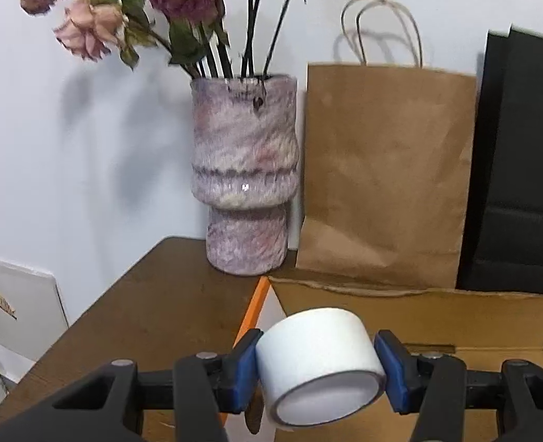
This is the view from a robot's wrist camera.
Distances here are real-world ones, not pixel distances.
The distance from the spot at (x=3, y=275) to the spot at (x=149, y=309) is 0.697 m.
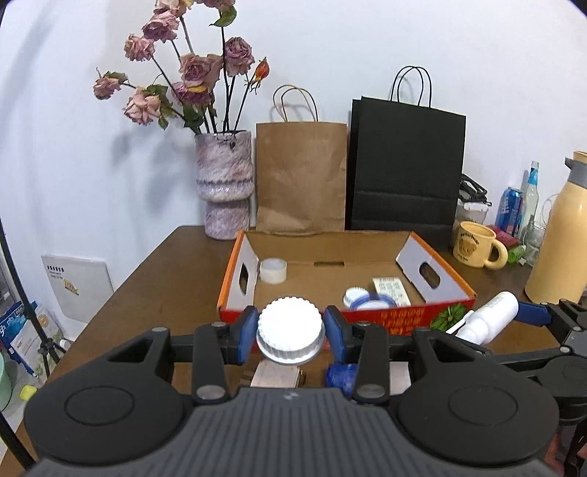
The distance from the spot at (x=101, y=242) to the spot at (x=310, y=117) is 0.775 m.
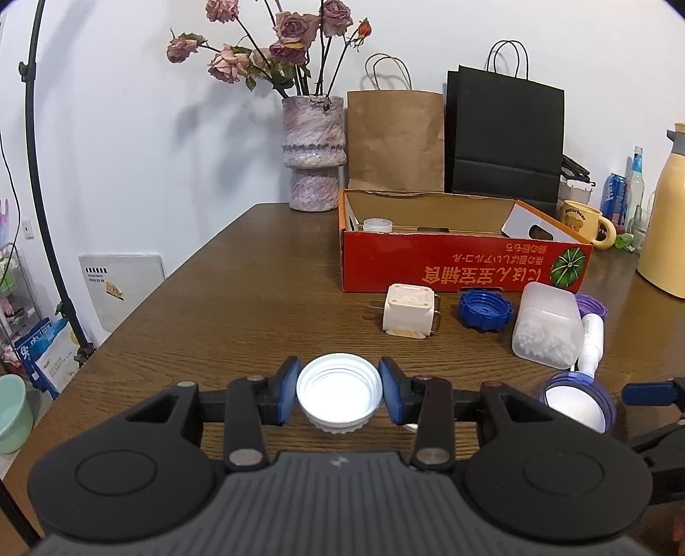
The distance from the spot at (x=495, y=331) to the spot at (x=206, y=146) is 0.761 m.
